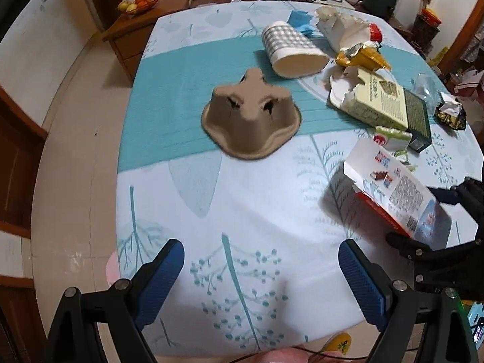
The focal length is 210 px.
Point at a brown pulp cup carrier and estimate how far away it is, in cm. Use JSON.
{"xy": [250, 120], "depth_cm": 18.0}
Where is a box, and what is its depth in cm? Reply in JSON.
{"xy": [394, 191], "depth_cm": 18.3}
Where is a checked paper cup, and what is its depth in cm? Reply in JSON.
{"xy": [294, 50], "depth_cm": 21.9}
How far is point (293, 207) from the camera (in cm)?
19.7
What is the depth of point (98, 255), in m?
0.769
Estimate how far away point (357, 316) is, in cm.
16.2
